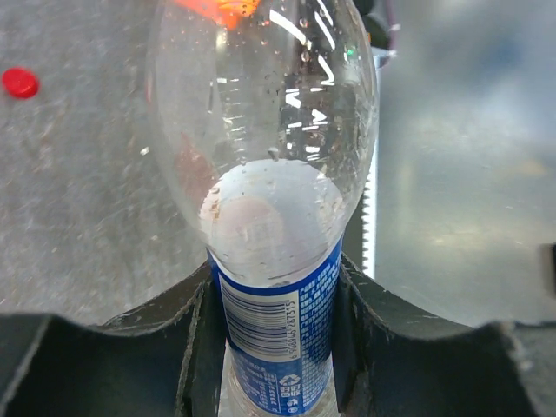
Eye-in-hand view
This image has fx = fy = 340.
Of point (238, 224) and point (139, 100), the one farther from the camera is point (139, 100).
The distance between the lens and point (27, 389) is 32 mm.
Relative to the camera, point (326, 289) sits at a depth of 98 mm.
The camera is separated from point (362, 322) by 84 mm.
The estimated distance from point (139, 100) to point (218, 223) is 371 mm.
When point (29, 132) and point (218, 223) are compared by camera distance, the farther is point (29, 132).
